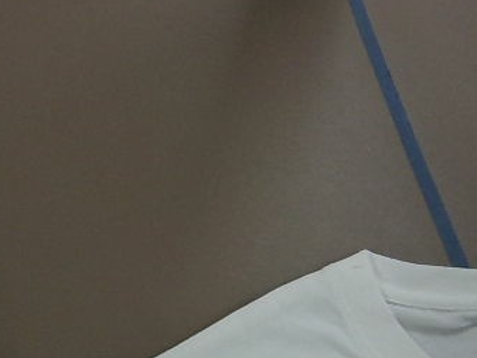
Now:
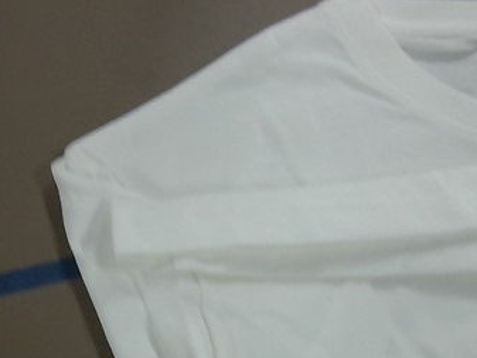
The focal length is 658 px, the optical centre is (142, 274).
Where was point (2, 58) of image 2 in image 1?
[38, 301]
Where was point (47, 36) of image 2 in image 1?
[79, 281]
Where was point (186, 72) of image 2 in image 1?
[192, 326]
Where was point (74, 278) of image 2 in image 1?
out of view
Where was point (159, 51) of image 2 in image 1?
[172, 302]
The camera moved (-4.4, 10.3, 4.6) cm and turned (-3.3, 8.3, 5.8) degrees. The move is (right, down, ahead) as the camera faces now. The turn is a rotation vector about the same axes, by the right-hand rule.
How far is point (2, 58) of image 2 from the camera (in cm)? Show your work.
In image 1: (38, 301)
Lens distortion: small
With the camera's turn undone = (38, 301) rotated by (3.3, -8.3, -5.8) degrees = (-61, 279)
Shift in y = 279 - 58 = 221 px
Pixels from centre = 279 - 274 = 5 px
Depth = (focal length · move down - pixels from centre · move ahead) / shift = (658 · 10.3 - 5 · 4.6) / 221 = (6777.4 - 23) / 221 = 6754.4 / 221 = 30.6 cm
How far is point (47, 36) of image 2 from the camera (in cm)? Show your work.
In image 1: (79, 281)
Lens distortion: small
With the camera's turn undone = (79, 281) rotated by (3.3, -8.3, -5.8) degrees = (-20, 254)
Shift in y = 254 - 36 = 218 px
Pixels from centre = 254 - 274 = -20 px
Depth = (focal length · move down - pixels from centre · move ahead) / shift = (658 · 10.3 - (-20) · 4.6) / 218 = (6777.4 - (-92)) / 218 = 6869.4 / 218 = 31.5 cm
